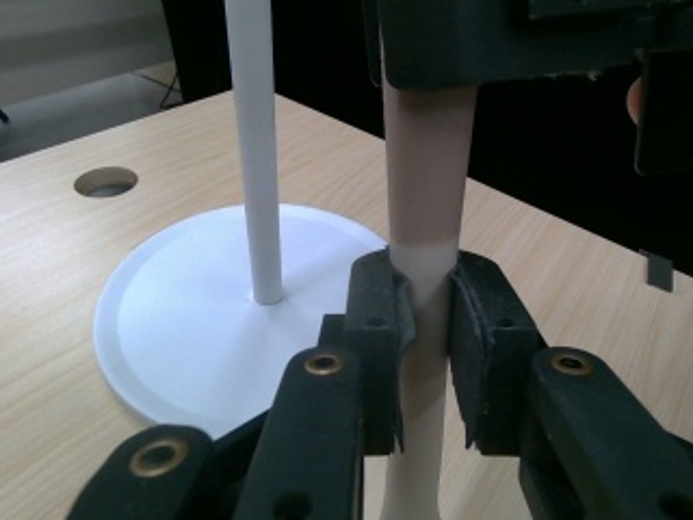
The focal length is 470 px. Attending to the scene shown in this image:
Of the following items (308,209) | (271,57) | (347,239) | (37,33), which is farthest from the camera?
(37,33)

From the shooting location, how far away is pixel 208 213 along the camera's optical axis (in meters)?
0.38

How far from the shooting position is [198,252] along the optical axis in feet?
1.13

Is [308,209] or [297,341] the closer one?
[297,341]

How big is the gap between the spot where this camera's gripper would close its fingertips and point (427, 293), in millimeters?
17

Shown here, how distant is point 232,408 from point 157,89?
2.17 meters

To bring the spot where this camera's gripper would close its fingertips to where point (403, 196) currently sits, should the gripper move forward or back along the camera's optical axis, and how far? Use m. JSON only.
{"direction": "back", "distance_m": 0.025}

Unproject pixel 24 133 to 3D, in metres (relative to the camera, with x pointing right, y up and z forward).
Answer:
(-1.139, 0.450, 1.736)

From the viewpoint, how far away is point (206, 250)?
13.72 inches

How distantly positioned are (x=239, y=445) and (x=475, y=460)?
22.2 cm

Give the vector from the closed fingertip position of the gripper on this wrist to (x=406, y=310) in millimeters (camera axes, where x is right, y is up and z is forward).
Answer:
(-6, -2, -23)

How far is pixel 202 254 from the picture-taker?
0.34 m

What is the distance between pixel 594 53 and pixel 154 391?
0.847ft

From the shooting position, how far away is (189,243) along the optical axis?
1.155ft

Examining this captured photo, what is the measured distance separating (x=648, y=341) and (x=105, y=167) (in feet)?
1.56

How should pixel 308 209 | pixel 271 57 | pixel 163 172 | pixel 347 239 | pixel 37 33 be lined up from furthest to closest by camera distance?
pixel 37 33
pixel 163 172
pixel 308 209
pixel 347 239
pixel 271 57

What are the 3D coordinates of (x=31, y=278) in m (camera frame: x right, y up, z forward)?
(-0.214, -0.013, 0.333)

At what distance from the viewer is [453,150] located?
0.08m

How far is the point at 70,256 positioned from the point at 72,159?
0.14 m

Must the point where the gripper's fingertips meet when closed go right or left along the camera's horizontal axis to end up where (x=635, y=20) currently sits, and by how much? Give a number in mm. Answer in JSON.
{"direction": "right", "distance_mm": 31}

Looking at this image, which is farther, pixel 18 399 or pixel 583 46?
pixel 18 399

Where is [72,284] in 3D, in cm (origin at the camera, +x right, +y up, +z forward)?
(-18.6, -1.7, 33.1)

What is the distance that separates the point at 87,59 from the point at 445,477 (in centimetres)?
173.0

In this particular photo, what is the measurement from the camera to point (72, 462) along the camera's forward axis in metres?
0.24

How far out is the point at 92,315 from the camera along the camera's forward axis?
312 mm

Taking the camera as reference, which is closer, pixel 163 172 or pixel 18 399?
pixel 18 399

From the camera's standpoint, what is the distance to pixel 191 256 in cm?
34.2
